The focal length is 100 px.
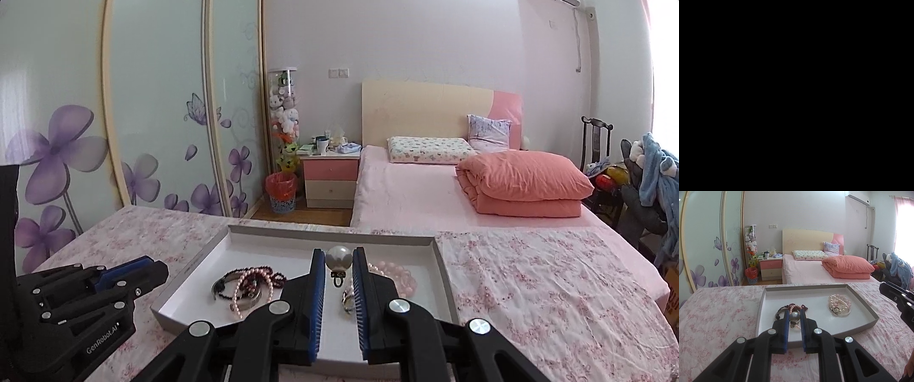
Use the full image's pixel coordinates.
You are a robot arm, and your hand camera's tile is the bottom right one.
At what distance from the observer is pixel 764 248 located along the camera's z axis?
2049 mm

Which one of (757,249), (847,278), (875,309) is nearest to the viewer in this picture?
(875,309)

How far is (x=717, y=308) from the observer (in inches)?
10.67

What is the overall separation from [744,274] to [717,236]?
119.4 centimetres

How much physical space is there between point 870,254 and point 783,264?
2259 mm

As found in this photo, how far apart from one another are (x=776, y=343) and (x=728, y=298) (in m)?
0.360

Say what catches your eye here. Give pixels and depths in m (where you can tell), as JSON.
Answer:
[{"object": "ring", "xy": [836, 309]}, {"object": "grey tray", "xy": [866, 306], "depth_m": 0.269}, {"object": "pearl earring", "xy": [795, 317], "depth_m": 0.123}, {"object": "pink floral cloth", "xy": [712, 311], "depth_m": 0.251}, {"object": "orange quilt", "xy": [846, 267], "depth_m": 1.144}, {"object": "pink nightstand", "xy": [771, 267], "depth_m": 1.927}]

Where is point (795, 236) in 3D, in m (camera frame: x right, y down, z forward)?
(-0.028, -1.062, 1.977)

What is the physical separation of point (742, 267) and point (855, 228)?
2.996 meters

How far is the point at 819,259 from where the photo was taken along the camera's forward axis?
1.845m

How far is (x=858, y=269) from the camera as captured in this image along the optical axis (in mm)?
1152

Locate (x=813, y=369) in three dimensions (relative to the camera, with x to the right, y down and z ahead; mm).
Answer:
(34, 158, 145)

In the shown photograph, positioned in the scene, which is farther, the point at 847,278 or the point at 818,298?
the point at 847,278

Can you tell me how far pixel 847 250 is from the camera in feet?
7.771

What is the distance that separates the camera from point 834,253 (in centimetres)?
206.8

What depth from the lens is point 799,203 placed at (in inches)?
65.52

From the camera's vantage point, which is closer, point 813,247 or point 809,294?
point 809,294

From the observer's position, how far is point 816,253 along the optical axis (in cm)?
195.0
